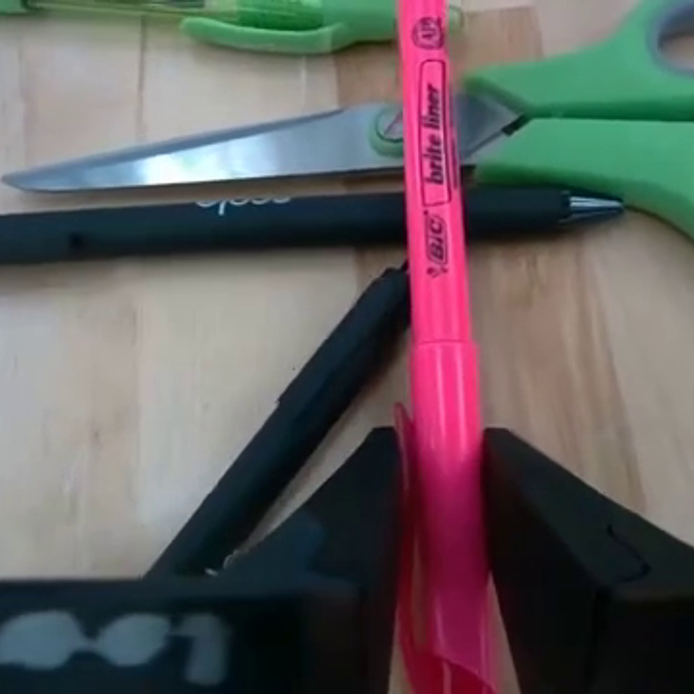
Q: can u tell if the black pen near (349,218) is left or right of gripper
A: left
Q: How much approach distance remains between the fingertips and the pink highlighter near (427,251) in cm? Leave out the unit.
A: 0.8
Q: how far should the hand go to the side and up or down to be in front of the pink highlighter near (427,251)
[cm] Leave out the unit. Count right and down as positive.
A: [-0.4, -3.6]
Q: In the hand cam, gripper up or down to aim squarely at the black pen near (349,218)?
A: up
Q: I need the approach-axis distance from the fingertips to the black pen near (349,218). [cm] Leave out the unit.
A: 2.4
